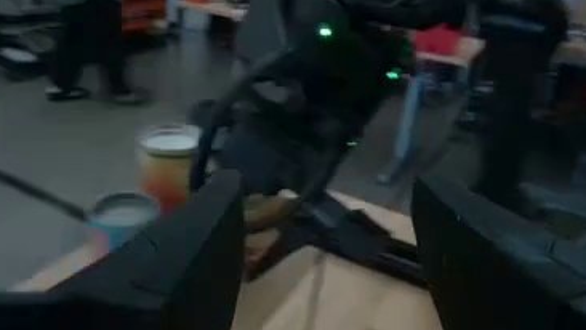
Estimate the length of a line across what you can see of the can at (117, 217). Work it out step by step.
Real size ≈ 6.3 cm
Opposite edges: (89, 239), (145, 196)
Size in the image = √((145 − 89)² + (239 − 196)²) = 71 px
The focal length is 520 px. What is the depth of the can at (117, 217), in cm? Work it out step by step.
Depth = focal length × real size ÷ size in the image = 520 × 6.3 ÷ 71 = 46.1 cm
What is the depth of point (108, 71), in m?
3.698
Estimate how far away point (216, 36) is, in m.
5.873
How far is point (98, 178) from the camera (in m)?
2.727
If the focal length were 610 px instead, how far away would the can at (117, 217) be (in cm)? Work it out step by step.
Depth = focal length × real size ÷ size in the image = 610 × 6.3 ÷ 71 = 54.1 cm
